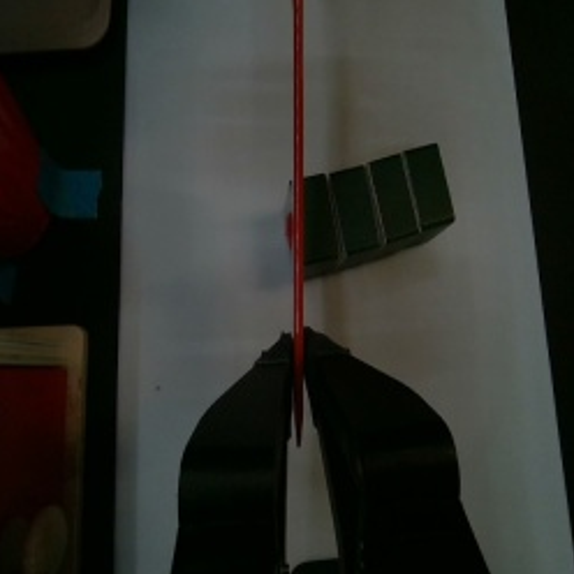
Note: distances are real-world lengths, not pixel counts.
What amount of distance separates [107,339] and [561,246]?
290 millimetres

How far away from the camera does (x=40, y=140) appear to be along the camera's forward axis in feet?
0.76

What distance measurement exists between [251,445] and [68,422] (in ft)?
0.56

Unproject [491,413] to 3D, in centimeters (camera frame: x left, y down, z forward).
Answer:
(-12.3, 5.7, 21.1)

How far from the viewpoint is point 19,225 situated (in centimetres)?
19.8

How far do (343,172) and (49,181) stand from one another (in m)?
0.17

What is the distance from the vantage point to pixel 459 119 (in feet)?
0.80

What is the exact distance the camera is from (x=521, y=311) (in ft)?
0.73

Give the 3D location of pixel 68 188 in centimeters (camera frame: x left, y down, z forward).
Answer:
(13.8, -4.6, 22.4)

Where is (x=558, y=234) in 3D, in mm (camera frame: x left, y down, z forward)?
(-180, -26, 232)

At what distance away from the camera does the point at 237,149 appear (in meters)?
0.23

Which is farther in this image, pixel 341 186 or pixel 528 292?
pixel 528 292

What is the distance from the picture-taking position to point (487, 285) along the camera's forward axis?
225 mm

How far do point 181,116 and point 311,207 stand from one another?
110 millimetres

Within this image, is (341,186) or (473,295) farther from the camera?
(473,295)

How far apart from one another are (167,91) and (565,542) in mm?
319

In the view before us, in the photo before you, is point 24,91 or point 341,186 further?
point 24,91

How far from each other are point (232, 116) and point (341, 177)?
0.296 feet

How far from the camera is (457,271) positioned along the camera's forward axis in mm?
225

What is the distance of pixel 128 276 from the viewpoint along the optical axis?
8.56 inches

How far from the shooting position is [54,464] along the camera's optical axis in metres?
0.19
